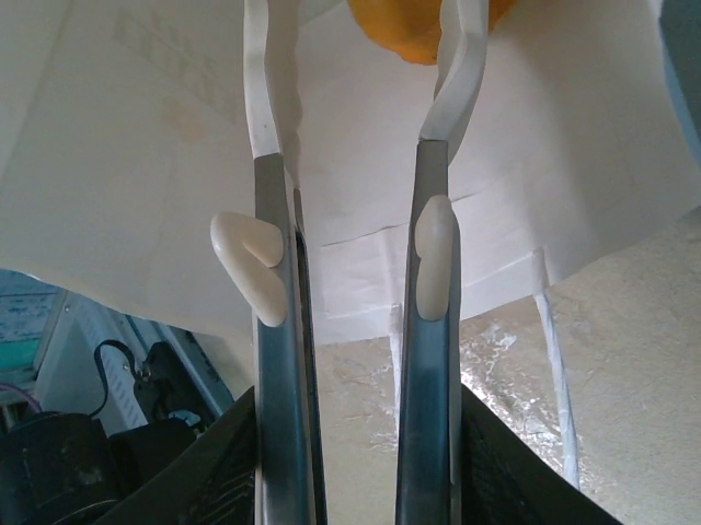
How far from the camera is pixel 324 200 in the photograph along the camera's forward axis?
0.28 m

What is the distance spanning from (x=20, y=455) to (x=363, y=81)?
0.996 ft

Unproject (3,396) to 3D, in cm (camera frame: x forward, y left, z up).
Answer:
(55.3, 45.1, -17.8)

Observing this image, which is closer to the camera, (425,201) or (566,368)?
(425,201)

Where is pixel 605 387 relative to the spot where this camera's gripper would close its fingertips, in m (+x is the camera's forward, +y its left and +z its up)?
(0.092, -0.111, -0.024)

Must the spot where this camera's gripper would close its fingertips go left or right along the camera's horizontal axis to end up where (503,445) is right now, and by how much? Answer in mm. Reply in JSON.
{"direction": "right", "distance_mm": 22}

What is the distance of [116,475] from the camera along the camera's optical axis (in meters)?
0.27

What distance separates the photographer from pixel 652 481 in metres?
0.18

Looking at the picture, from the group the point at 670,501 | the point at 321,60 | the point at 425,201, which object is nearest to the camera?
the point at 425,201

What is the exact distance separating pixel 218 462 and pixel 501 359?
18.1 centimetres

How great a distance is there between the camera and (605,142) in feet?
0.62

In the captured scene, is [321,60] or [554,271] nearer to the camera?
[554,271]

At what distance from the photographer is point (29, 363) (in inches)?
23.17

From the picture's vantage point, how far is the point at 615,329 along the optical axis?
0.19 meters

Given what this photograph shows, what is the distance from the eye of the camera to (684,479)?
171mm

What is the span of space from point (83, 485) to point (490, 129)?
1.003 feet

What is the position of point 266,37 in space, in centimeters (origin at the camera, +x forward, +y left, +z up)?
(10.2, 2.0, 5.3)

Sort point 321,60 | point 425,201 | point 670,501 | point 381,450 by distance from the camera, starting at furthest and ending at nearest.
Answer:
point 321,60 > point 381,450 > point 670,501 > point 425,201

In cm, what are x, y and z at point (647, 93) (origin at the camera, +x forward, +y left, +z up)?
(18.1, -12.7, 7.1)

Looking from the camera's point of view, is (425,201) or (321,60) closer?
(425,201)

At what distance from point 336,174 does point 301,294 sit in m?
0.20

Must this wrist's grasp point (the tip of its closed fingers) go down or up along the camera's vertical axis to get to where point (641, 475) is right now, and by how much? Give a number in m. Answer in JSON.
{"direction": "down", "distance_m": 0.058}

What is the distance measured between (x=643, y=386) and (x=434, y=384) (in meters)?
0.15

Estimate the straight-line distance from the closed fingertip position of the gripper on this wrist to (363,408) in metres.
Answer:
0.18

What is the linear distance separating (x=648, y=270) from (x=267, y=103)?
0.560 feet

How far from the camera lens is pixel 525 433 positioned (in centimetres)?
20.7

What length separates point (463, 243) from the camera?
0.746 feet
